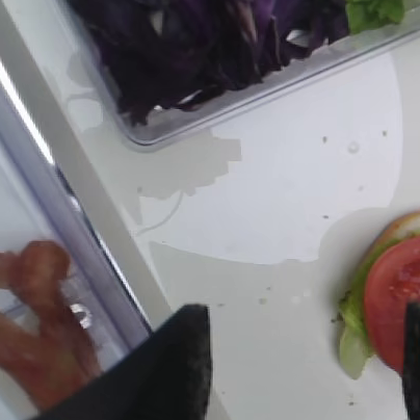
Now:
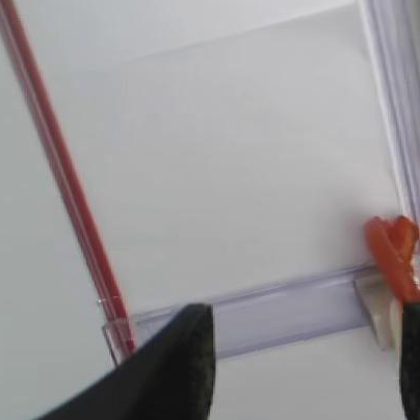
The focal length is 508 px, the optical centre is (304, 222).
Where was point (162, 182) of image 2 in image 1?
out of view
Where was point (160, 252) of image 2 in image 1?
out of view
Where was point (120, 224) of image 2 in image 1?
out of view
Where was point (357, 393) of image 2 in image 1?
out of view
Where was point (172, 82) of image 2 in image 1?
out of view
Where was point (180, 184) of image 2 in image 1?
out of view
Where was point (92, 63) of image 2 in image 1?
out of view
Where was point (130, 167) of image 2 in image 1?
out of view
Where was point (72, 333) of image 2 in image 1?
out of view
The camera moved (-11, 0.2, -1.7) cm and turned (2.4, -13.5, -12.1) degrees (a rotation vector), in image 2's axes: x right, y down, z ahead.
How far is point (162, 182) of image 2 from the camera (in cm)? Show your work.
In image 1: out of view, so can't triangulate
Estimated depth ≈ 25.2 cm
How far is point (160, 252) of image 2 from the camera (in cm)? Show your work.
In image 1: out of view, so can't triangulate
Estimated depth ≈ 26.2 cm
